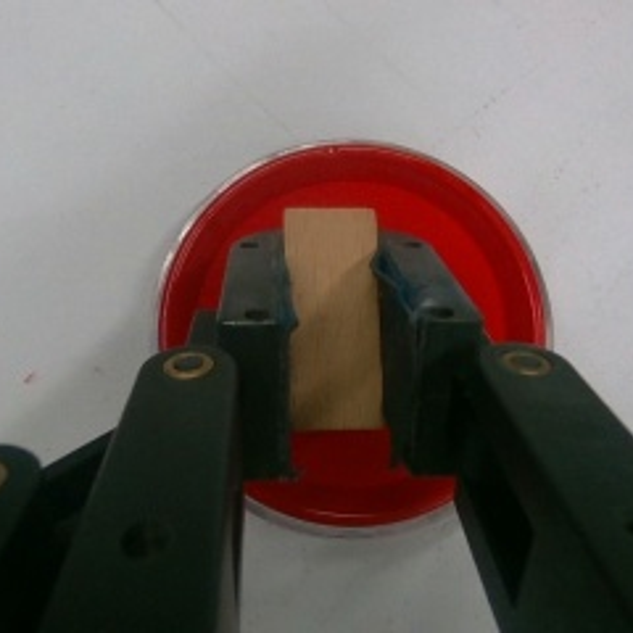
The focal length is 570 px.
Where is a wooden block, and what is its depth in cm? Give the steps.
Pixel: (328, 233)
Edges: (330, 210), (337, 429)
Apparent span = √((337 − 330)² + (429 − 210)²) = 219 px
Real span ≈ 3.7 cm
Depth = focal length × real span / apparent span = 570 × 3.7 / 219 = 9.6 cm
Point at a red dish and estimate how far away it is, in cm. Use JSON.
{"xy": [346, 494], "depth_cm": 10.9}
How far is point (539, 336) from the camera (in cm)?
11.2
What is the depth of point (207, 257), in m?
0.116
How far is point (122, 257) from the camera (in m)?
0.131
